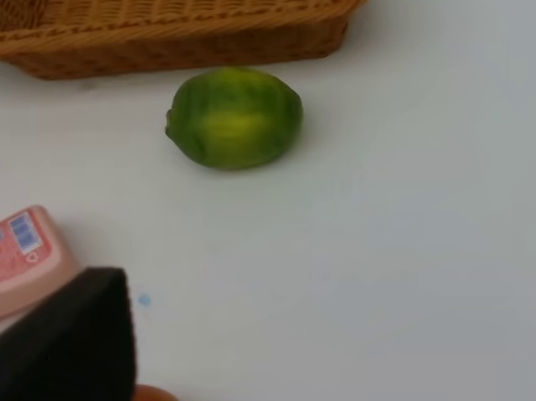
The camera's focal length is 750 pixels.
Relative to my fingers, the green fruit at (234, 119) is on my left.
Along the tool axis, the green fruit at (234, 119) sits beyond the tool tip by 318 millimetres.
